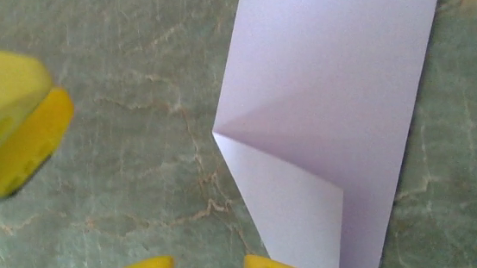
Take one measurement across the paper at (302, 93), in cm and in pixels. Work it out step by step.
Real size ≈ 9.6 cm
Edge pixels: (225, 76), (411, 117)
Apparent size = √((411 - 225)² + (117 - 76)²) = 190 px
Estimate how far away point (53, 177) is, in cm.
31.0
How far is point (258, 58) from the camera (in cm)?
18.0
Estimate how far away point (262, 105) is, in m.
0.176
